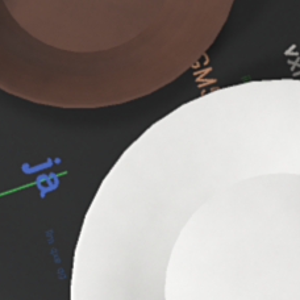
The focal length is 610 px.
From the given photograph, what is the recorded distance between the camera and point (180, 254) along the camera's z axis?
375 millimetres

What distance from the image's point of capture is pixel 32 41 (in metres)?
0.405

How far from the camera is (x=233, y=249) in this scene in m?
0.375

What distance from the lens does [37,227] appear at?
384 millimetres
